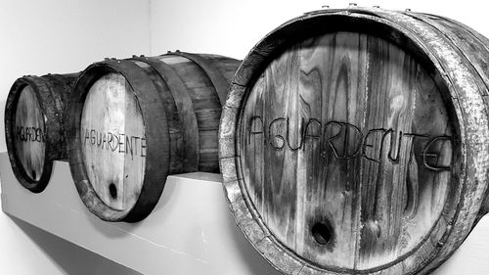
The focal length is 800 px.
**Question:** How much distance separates the camera from the barrel head at (113, 142)? Measure in meters.
**Answer:** roughly 3.03 metres

**Question:** Width across the large wooden barrel at (144, 127), please. Measure in meters.
**Answer:** roughly 0.61 metres

**Question:** Actual length of the barrel head at (113, 142), please. Measure in meters.
**Answer:** roughly 0.51 metres

